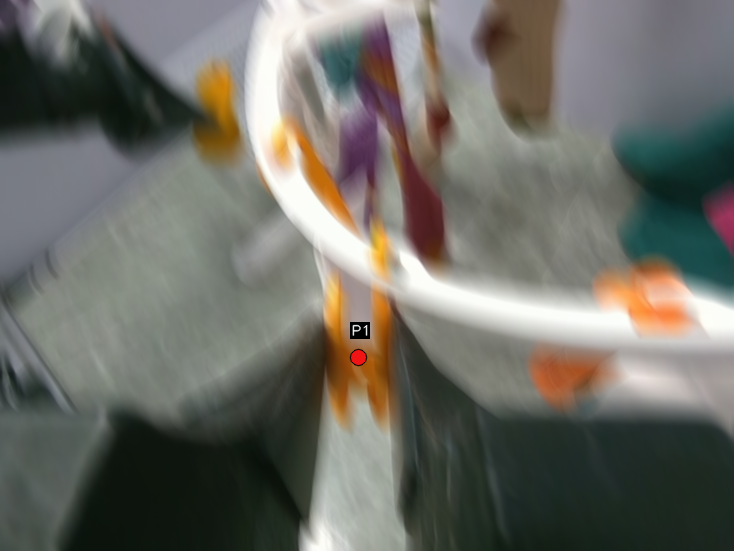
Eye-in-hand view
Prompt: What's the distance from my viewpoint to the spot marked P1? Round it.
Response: 0.13 meters

